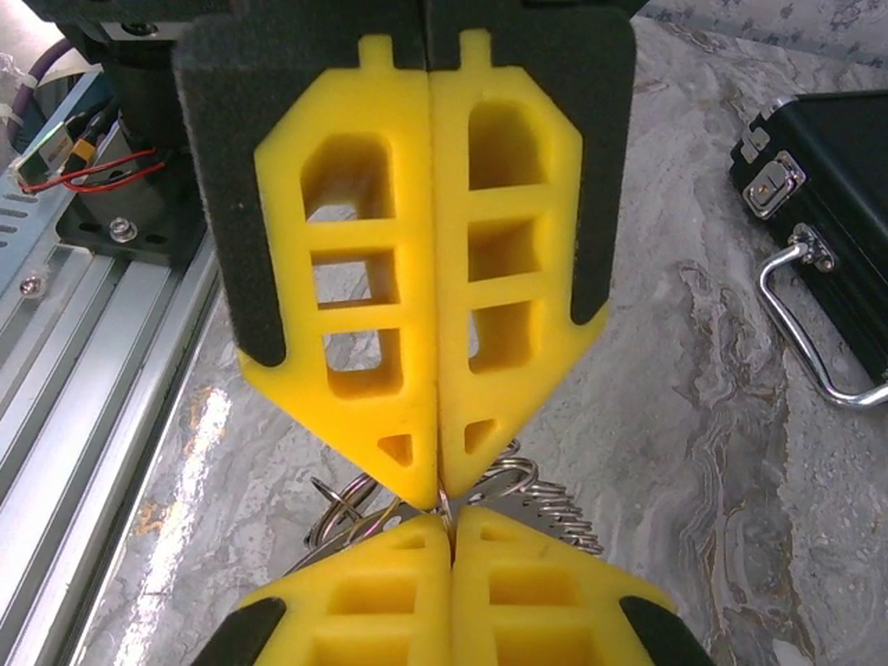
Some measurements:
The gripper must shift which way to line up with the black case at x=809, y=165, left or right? Right
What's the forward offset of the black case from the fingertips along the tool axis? 27 cm
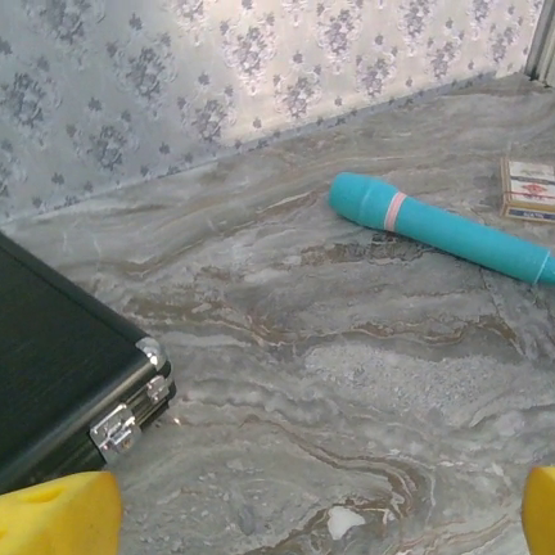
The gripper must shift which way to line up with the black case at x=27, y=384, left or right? Left
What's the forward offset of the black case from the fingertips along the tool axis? 17 cm
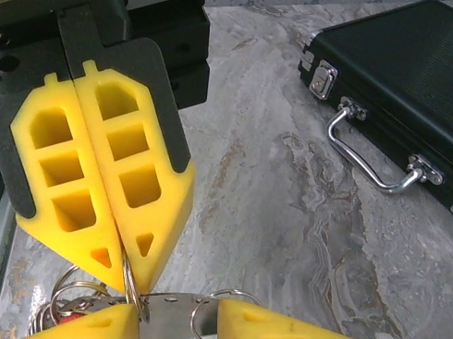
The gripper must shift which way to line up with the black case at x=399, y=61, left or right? Right
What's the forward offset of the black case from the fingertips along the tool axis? 32 cm
